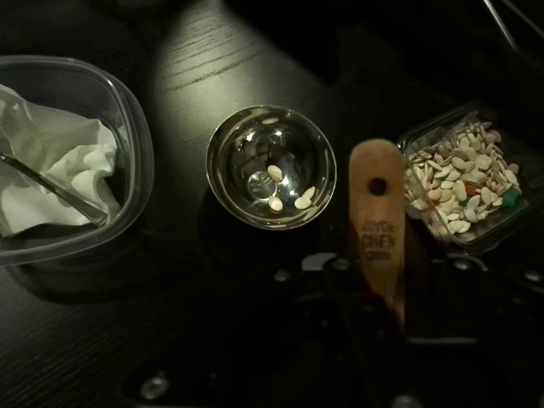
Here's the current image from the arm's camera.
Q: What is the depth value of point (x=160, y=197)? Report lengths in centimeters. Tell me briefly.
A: Point (x=160, y=197) appears at a camera distance of 41.5 cm.
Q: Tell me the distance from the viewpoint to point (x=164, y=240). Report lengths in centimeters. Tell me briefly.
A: Along the camera's viewing axis, point (x=164, y=240) is 40.4 cm out.
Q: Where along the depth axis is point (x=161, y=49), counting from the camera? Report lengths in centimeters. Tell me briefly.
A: Relative to the camera, point (x=161, y=49) sits at a depth of 46.1 cm.
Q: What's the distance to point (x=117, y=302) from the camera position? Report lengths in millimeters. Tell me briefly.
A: In camera coordinates, point (x=117, y=302) has a depth of 381 mm.
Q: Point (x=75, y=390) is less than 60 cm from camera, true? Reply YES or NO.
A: YES
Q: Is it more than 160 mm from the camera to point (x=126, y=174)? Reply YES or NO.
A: YES
